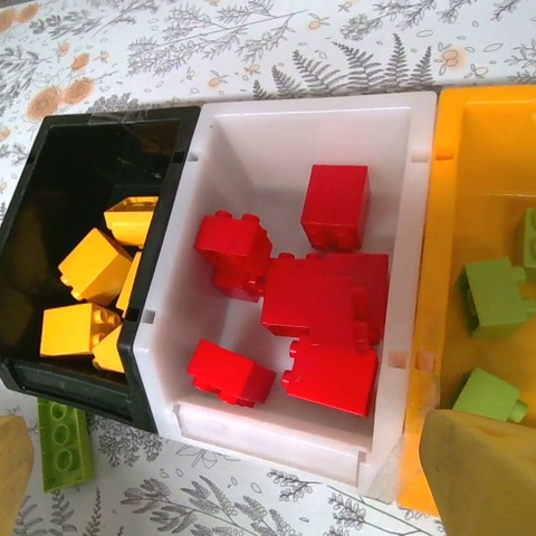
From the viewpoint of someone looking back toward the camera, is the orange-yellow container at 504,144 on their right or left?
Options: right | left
left
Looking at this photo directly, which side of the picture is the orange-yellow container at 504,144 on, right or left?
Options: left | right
right
